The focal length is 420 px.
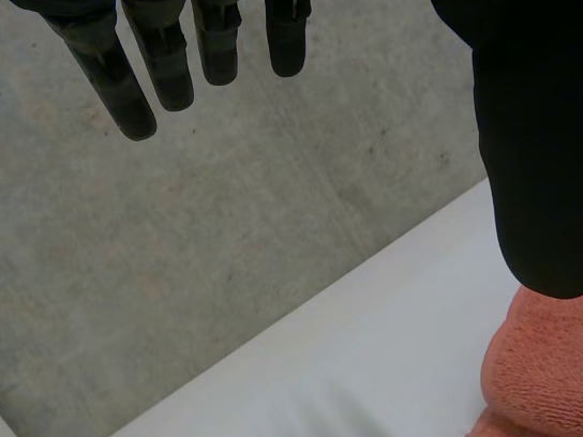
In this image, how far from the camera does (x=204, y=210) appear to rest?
64.2 cm

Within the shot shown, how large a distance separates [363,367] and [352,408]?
0.054 meters

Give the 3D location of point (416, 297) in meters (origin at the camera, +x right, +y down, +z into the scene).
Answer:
(0.139, 0.088, 0.462)

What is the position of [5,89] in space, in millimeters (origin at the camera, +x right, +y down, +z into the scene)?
(-389, -176, 583)

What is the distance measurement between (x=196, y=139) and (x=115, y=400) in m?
0.404

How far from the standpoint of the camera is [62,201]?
598 mm

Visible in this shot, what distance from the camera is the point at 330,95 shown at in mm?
689

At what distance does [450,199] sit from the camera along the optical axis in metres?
0.740

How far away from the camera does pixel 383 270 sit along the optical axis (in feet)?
1.979

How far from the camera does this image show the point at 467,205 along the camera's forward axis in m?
0.667

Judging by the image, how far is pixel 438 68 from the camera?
736mm

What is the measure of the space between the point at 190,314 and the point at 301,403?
0.293m

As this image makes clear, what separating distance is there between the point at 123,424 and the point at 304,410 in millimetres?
371

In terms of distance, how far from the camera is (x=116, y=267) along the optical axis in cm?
61.4

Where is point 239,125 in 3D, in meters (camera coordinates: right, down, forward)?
(-0.080, -0.143, 0.655)

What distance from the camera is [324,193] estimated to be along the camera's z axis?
686mm

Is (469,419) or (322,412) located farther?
(322,412)

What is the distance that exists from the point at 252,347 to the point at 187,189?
256 millimetres

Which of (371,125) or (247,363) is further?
(371,125)

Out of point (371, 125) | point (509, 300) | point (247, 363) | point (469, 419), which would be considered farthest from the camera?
point (371, 125)

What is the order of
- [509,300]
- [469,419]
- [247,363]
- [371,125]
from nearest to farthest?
[469,419]
[509,300]
[247,363]
[371,125]

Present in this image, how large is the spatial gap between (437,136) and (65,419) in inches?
29.03

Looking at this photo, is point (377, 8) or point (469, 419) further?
point (377, 8)
